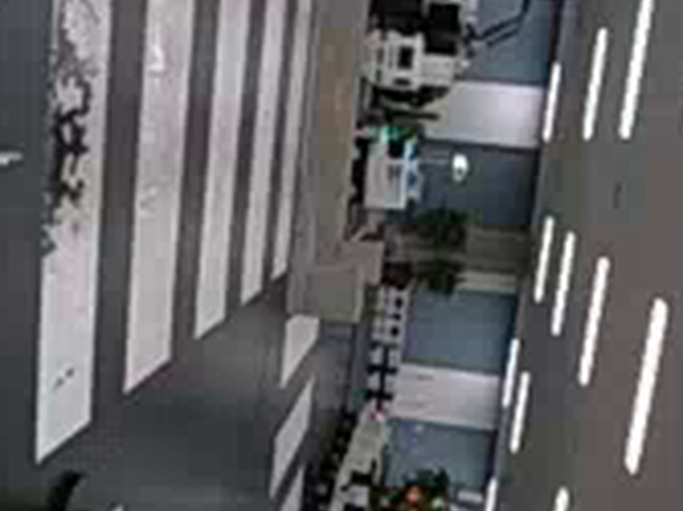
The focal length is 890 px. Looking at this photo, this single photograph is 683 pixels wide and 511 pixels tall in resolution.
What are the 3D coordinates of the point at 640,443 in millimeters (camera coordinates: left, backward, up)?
(-2082, -6315, -1329)

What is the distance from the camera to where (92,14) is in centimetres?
258.8

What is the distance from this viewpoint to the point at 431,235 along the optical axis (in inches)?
510.96

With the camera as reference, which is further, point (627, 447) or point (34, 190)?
point (627, 447)

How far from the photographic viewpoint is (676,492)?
17.353ft

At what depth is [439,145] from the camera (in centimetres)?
1289.4

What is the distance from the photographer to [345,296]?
6851mm

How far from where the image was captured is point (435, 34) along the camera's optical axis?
9439mm

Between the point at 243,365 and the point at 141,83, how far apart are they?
263.3 centimetres

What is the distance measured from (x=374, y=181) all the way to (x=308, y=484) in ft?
11.008

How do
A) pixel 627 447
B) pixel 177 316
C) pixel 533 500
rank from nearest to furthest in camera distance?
pixel 177 316 → pixel 627 447 → pixel 533 500

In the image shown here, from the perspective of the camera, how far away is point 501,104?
12.703 meters

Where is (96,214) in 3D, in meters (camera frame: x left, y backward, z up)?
(0.783, -2.790, 0.130)

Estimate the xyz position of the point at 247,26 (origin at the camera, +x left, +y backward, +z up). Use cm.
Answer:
(47.4, -446.2, 113.1)

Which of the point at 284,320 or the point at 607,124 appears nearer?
the point at 284,320

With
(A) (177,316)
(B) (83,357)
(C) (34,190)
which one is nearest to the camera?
(C) (34,190)

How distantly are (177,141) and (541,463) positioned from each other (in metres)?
7.615

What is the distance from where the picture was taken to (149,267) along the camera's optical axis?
3.373 m

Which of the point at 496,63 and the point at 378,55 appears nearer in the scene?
the point at 378,55

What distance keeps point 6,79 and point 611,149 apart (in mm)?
7700

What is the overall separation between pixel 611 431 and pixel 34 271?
5.846 meters

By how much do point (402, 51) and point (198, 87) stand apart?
554.8cm

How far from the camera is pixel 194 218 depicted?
3900 millimetres
